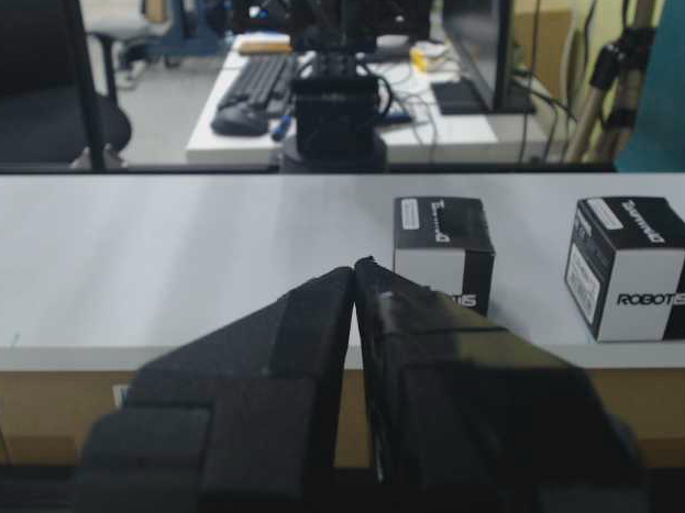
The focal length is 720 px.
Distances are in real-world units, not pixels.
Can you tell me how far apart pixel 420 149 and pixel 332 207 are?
27.16 inches

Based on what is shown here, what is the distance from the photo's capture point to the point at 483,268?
13.39 inches

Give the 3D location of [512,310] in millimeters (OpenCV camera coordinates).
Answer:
(93, 29, 389)

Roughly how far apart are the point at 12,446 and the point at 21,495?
0.105ft

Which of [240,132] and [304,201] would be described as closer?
[304,201]

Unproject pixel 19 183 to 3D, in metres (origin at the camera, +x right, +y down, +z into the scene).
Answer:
(-0.248, -0.056, 0.547)

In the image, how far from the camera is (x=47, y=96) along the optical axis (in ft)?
6.188

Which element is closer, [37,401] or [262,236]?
[37,401]

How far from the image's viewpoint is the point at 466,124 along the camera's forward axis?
4.109 ft

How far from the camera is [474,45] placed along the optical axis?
39.71 inches

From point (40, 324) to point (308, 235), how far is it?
17.3cm

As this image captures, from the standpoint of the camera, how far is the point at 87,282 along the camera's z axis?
1.395 feet

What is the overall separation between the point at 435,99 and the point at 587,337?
1.071 m

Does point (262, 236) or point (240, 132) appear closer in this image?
point (262, 236)

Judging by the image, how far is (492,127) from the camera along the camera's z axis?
1238mm

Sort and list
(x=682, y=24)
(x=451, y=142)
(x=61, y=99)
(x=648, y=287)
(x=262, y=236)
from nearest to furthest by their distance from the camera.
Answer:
(x=648, y=287) < (x=262, y=236) < (x=682, y=24) < (x=451, y=142) < (x=61, y=99)

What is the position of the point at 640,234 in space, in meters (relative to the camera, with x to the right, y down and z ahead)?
(0.146, -0.011, 0.351)

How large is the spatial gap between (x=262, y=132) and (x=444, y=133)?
1.019ft

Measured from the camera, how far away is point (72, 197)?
52.7cm

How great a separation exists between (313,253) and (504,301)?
0.403 feet

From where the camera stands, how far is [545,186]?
0.534 m

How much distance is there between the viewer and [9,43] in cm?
178.7

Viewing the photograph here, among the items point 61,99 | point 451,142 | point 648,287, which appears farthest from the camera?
point 61,99
